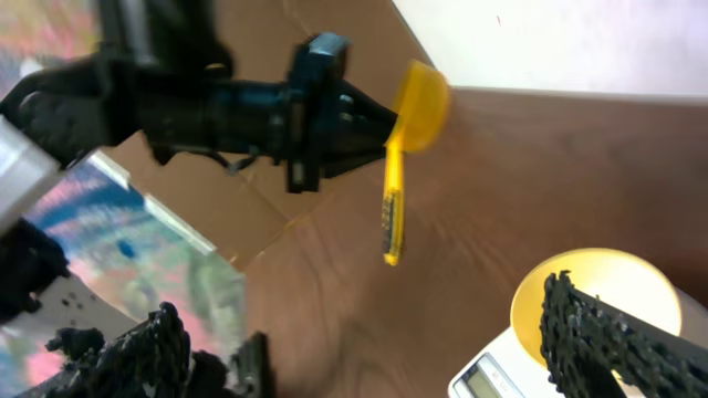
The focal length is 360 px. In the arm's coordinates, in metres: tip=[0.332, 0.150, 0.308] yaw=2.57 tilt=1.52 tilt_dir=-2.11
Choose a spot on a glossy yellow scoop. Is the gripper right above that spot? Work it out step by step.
Glossy yellow scoop: at (424, 94)
Where the gripper would land: below the image
Error right in the image ≈ 0.054 m
Error up in the image ≈ 0.186 m
Image right, in the arm's axes = (cos(yaw), sin(yaw)) = (cos(2.57), sin(2.57)) = (-0.841, 0.541)
Image up, in the arm's axes = (-sin(yaw), cos(yaw)) = (-0.541, -0.841)
Move = error right * image right + error up * image up = 0.054 * (-0.841, 0.541) + 0.186 * (-0.541, -0.841) = (-0.146, -0.127) m
Goal = tip + move = (0.332, 0.150) + (-0.146, -0.127) = (0.186, 0.023) m
Distance to move = sqrt((-0.146)^2 + (-0.127)^2) = 0.194 m
Lined up (within 0.02 m)? 0.194 >= 0.02, so no
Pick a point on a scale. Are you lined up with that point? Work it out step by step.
Scale: at (505, 374)
Where the gripper would land: below the image
Error right in the image ≈ -0.019 m
Error up in the image ≈ 0.165 m
Image right, in the arm's axes = (cos(yaw), sin(yaw)) = (cos(2.57), sin(2.57)) = (-0.841, 0.541)
Image up, in the arm's axes = (-sin(yaw), cos(yaw)) = (-0.541, -0.841)
Move = error right * image right + error up * image up = -0.019 * (-0.841, 0.541) + 0.165 * (-0.541, -0.841) = (-0.073, -0.149) m
Goal = tip + move = (0.332, 0.150) + (-0.073, -0.149) = (0.259, 0.001) m
Distance to move = sqrt((-0.073)^2 + (-0.149)^2) = 0.166 m
Lined up (within 0.02 m)? 0.166 >= 0.02, so no
